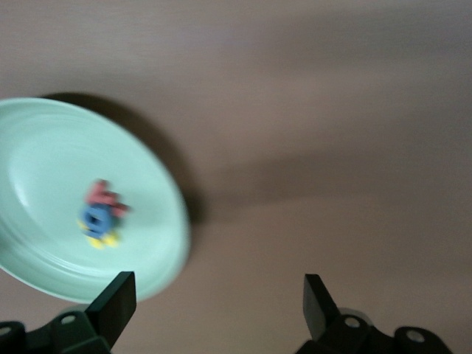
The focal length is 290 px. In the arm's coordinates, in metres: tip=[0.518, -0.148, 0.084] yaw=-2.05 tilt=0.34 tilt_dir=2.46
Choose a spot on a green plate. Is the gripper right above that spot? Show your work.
Green plate: pixel (60, 147)
Where the gripper would land: (233, 208)
Offset right in the picture ≈ -0.140 m
Offset up in the picture ≈ 0.057 m
Picture right, in the arm's axes = (cos(yaw), sin(yaw)) = (cos(-2.05), sin(-2.05)) = (-0.461, -0.887)
Picture up, in the arm's axes = (-sin(yaw), cos(yaw)) = (0.887, -0.461)
Move = offset right × picture right + offset up × picture up = -0.140 × (-0.461, -0.887) + 0.057 × (0.887, -0.461) = (0.115, 0.098) m
Target = tip + move = (0.518, -0.148) + (0.115, 0.098) = (0.633, -0.050) m
Distance to move = √(0.115² + 0.098²) = 0.151 m
Lined up (within 0.02 m)? 0.151 ≥ 0.02, so no
